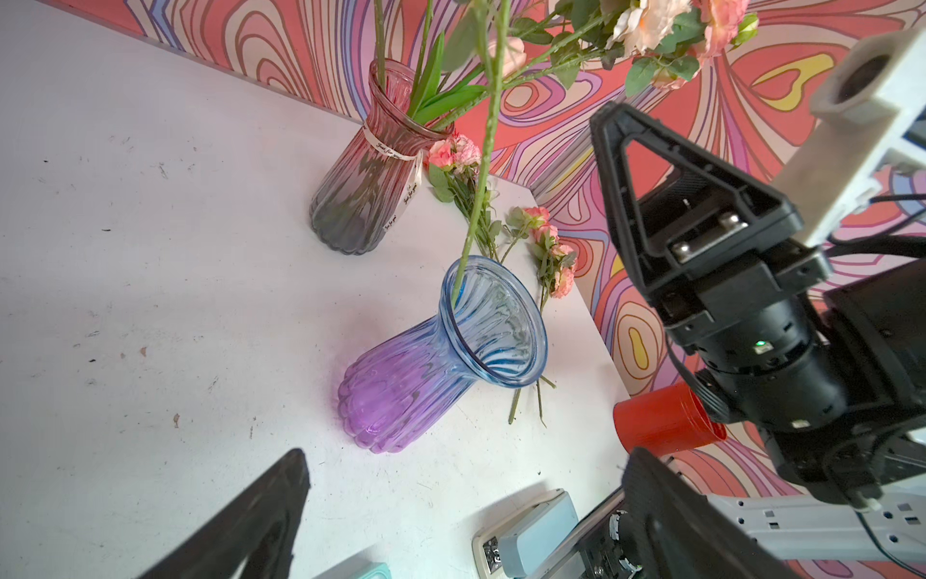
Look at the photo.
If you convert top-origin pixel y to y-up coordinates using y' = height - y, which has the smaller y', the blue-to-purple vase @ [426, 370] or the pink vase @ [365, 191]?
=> the blue-to-purple vase
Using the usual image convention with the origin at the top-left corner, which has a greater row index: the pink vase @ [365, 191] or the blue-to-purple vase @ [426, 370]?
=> the blue-to-purple vase
